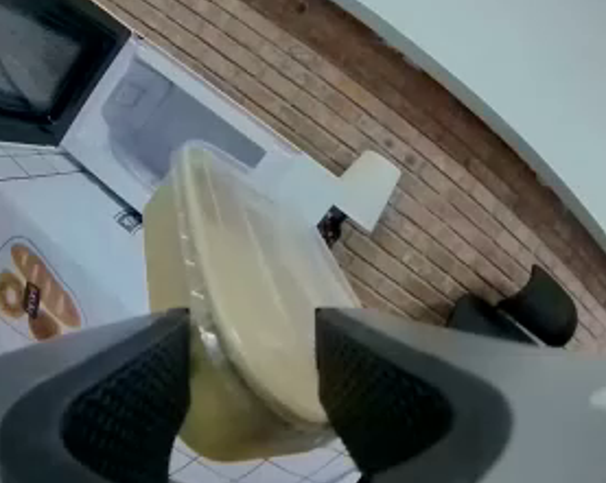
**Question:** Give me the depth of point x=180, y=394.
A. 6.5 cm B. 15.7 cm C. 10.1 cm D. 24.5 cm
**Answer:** C. 10.1 cm

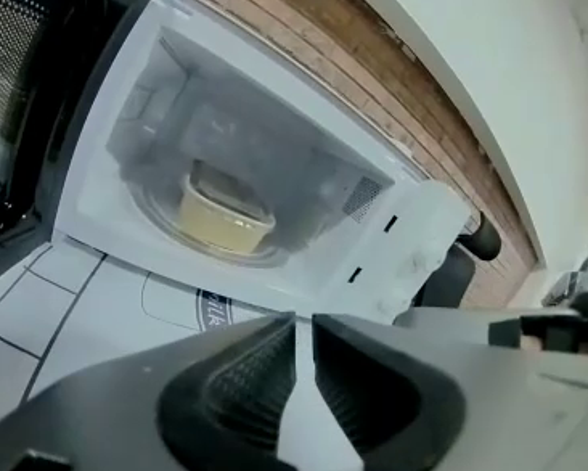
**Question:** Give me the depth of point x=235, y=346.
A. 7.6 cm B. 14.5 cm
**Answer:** A. 7.6 cm

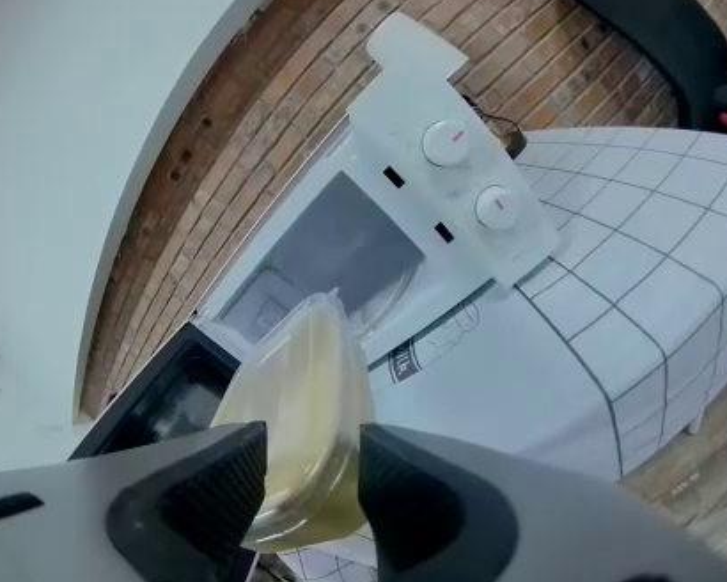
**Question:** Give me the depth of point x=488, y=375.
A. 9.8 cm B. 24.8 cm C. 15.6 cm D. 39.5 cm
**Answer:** B. 24.8 cm

